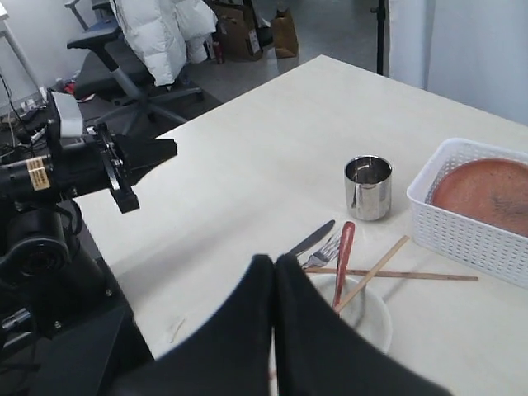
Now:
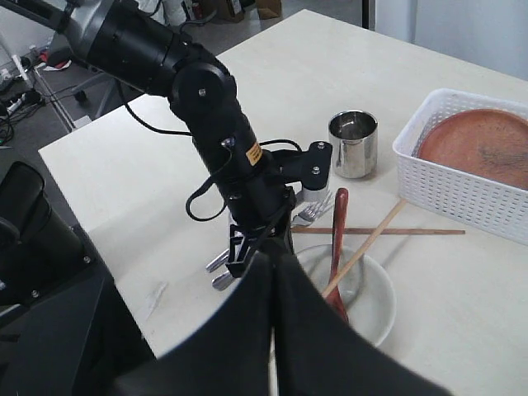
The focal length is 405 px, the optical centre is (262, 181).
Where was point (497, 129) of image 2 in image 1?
[508, 178]
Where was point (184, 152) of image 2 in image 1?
[203, 186]
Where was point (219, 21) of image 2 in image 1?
[238, 59]
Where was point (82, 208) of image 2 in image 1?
[105, 240]
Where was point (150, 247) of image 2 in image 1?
[169, 281]
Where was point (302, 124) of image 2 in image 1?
[318, 165]
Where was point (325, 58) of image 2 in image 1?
[341, 102]
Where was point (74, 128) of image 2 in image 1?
hidden
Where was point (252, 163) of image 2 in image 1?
moved
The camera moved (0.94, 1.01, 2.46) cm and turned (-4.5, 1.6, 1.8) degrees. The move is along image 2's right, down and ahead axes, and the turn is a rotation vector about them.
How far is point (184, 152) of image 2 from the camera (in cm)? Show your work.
Same point in image 1: (203, 186)
Lens distortion: small
With the camera's turn undone = (203, 186) rotated by (4.5, -1.6, -1.8) degrees = (191, 156)
Disparity in x = 191 − 184 = 7 px, too small to triangulate
Depth ≈ 71.7 cm
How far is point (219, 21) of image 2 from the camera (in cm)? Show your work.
Same point in image 1: (238, 59)
Lens distortion: small
With the camera's turn undone = (238, 59) rotated by (4.5, -1.6, -1.8) degrees = (221, 24)
Disparity in y = 24 − 21 = 3 px, too small to triangulate
Depth ≈ 285.5 cm
